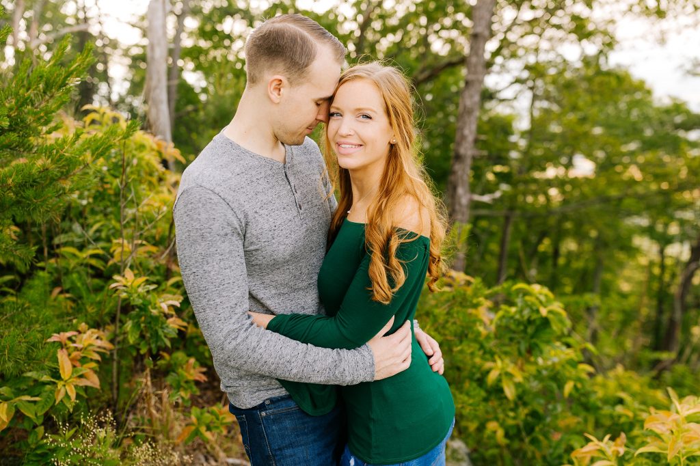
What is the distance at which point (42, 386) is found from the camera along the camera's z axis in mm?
1847

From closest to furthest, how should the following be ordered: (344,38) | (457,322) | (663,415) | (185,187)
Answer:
(185,187) < (663,415) < (457,322) < (344,38)

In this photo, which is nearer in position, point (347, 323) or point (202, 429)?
point (347, 323)

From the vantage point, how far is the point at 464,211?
19.6 feet

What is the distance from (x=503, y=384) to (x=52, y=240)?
2.82 m

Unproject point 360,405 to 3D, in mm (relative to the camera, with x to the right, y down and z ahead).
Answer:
(36, 578, 1550)

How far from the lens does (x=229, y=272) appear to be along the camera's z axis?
4.25ft

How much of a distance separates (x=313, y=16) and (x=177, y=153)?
274 cm

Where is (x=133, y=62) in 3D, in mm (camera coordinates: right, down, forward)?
(-6356, -5010, 13586)

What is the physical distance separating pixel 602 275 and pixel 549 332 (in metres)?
19.6

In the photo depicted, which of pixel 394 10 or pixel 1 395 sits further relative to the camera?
pixel 394 10

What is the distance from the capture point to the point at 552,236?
1812 centimetres

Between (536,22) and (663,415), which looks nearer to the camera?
(663,415)

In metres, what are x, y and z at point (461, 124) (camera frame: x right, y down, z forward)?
(1.46, -1.42, 6.08)

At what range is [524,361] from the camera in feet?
9.71

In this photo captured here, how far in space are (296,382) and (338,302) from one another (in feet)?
0.99

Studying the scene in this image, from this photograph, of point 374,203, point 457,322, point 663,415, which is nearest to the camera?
point 374,203

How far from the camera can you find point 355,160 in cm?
164

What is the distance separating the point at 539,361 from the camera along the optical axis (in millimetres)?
2992

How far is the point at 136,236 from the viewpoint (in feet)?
7.65

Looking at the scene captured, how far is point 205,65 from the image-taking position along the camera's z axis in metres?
7.80

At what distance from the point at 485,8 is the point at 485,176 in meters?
7.45

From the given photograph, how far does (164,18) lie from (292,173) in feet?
15.7
